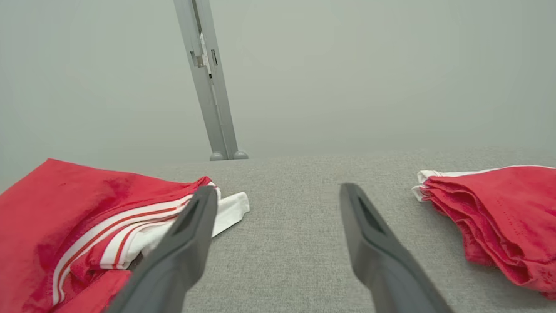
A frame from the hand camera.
(1) If you measured straight from the surface at (526, 104) to the surface at (232, 103) with a ruler, what would you get? Round it.
Solution: Looks like 27 inches.
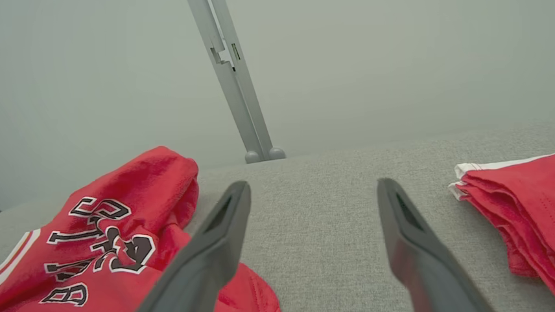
(2) If you measured straight from the surface at (335, 132) to the surface at (415, 82) with a ruler, what would you get? Round it.
Solution: Looks like 8 inches.
